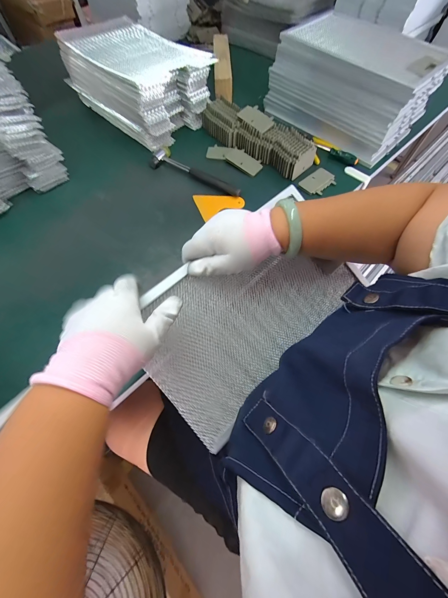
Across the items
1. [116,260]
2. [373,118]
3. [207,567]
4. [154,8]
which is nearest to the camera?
[116,260]

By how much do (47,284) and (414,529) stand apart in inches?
22.82

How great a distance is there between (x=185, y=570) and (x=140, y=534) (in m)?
0.35

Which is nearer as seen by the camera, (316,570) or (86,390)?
(316,570)

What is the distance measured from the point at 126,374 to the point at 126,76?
612 millimetres

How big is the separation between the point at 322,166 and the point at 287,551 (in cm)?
67.6

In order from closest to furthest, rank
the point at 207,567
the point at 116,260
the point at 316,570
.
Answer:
the point at 316,570 < the point at 116,260 < the point at 207,567

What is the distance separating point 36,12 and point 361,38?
2071 millimetres

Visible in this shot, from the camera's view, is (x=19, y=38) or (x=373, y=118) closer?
(x=373, y=118)

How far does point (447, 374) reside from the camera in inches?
6.38

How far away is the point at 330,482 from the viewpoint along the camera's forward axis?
0.15 m

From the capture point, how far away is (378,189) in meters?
0.30

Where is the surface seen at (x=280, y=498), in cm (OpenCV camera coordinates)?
(3.7, 13.0, 16.3)

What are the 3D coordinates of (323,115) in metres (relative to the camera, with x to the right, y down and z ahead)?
(0.239, -0.440, 0.600)

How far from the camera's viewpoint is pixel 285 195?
1.269ft

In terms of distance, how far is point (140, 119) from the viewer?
0.56 meters

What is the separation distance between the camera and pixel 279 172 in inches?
23.14

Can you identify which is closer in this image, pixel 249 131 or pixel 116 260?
pixel 116 260

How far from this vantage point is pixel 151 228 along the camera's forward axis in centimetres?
51.7

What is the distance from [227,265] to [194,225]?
0.831 ft

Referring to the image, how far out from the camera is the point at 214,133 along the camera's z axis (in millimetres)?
635

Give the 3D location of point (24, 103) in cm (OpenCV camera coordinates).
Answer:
(-36.1, -35.3, 45.3)

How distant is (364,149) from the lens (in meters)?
0.58
